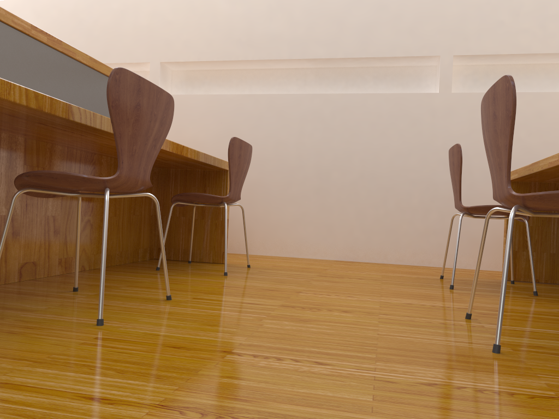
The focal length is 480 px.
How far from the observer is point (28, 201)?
6.24 ft

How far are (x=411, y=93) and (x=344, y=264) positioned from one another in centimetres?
130

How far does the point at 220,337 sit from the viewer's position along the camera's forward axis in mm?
1183

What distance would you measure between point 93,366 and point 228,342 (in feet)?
1.05

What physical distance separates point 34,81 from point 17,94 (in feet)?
2.78

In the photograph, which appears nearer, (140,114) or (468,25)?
(140,114)

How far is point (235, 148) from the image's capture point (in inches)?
95.3

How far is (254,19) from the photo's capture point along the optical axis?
12.0ft

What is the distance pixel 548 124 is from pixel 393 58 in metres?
1.13

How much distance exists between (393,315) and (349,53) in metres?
2.43

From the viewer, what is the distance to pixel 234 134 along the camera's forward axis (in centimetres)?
367

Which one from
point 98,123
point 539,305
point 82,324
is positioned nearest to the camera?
point 82,324

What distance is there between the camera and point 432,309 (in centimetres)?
172

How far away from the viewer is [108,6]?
3.93 metres

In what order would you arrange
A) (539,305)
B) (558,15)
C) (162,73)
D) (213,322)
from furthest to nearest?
(162,73) > (558,15) > (539,305) > (213,322)

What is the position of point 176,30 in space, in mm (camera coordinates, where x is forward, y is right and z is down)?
(3795, -807, -1401)

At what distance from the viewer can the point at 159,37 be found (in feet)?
12.5

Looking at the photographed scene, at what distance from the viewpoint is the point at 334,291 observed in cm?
201

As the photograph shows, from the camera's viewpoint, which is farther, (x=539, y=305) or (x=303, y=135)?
(x=303, y=135)

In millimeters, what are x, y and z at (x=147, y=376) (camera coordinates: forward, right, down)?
(888, -243, 306)

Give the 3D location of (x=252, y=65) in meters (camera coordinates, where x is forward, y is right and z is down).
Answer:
(3.80, -0.21, -1.13)

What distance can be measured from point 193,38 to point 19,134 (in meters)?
2.26

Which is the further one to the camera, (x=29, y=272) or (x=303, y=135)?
(x=303, y=135)
